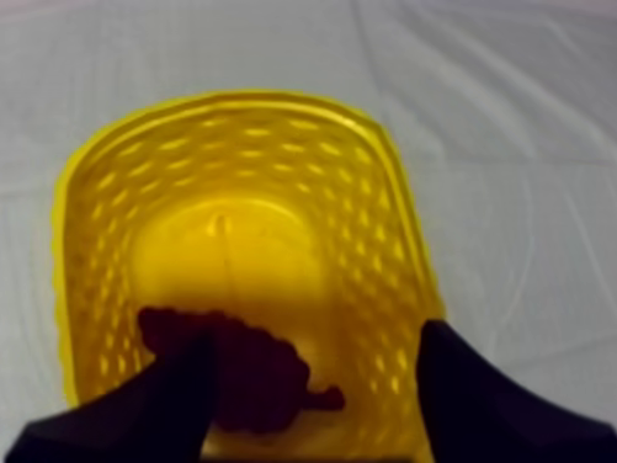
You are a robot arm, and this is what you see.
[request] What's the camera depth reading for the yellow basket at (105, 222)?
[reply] About 0.256m
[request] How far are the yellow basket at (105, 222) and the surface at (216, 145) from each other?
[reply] About 0.078m
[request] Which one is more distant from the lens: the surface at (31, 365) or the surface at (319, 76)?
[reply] The surface at (319, 76)
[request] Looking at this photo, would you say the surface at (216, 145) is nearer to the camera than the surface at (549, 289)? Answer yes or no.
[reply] Yes
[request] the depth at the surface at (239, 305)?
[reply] About 0.307m
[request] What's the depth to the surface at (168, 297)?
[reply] About 0.300m
